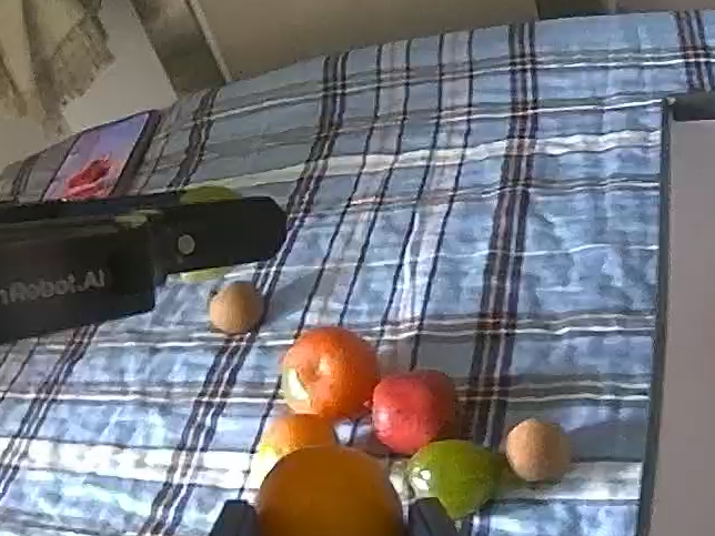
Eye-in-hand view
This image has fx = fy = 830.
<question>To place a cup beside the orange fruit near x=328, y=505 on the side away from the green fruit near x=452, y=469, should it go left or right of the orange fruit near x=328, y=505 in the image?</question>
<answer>left</answer>
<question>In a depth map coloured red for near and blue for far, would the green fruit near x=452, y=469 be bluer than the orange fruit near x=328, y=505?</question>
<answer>yes</answer>
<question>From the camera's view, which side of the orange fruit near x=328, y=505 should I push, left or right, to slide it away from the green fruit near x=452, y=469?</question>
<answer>right</answer>
